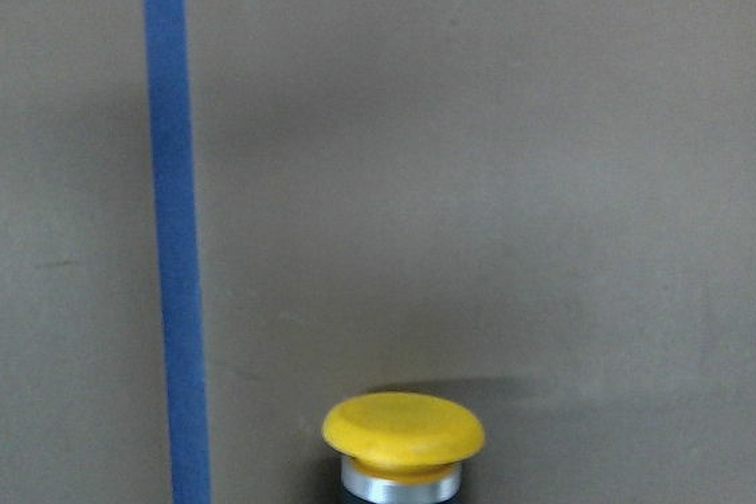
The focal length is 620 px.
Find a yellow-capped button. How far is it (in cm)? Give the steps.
Position in the image: (400, 434)
Edges: (322, 435), (484, 435)
Size in the image = 484 − 322 = 162 px
True size ≈ 3.8 cm
Depth = focal length × true size ÷ size in the image = 620 × 3.8 ÷ 162 = 14.5 cm
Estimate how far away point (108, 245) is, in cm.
15.8
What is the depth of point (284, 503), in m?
0.17
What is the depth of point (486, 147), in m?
0.17
